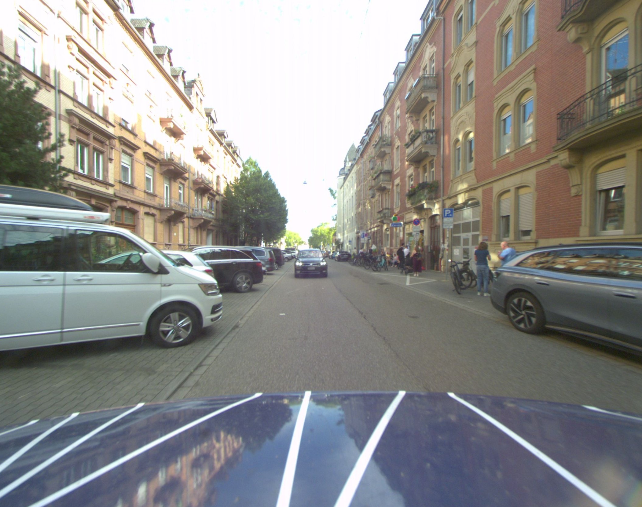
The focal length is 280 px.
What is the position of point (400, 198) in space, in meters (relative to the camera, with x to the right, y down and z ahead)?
(6.89, -4.76, 24.68)

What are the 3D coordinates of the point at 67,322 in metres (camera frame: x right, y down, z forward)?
(-3.28, 0.90, 3.44)

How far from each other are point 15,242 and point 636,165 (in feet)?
40.4

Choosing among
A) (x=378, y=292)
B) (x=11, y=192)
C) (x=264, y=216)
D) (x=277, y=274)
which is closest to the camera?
(x=11, y=192)

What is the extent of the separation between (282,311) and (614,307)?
6.18 metres

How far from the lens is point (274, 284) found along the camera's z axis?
13182 millimetres

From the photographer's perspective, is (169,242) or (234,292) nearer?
(234,292)

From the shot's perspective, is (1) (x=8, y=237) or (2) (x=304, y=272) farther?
(2) (x=304, y=272)

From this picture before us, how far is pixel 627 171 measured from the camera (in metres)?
7.35

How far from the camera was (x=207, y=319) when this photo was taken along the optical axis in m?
4.53

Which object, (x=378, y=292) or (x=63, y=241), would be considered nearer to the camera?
(x=63, y=241)

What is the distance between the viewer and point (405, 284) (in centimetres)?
1273

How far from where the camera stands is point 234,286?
953 centimetres

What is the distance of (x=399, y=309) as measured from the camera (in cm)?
772

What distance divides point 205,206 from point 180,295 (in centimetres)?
2704

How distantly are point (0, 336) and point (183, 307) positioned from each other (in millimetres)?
1983

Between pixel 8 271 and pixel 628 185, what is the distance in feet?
40.6

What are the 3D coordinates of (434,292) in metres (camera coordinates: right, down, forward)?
(4.09, 1.42, 10.32)

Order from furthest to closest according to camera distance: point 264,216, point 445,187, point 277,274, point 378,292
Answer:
point 264,216 > point 277,274 > point 445,187 > point 378,292

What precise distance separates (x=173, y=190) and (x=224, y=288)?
61.9 ft

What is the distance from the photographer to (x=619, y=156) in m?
7.54

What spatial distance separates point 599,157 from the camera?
315 inches

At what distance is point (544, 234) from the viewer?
9.96 metres
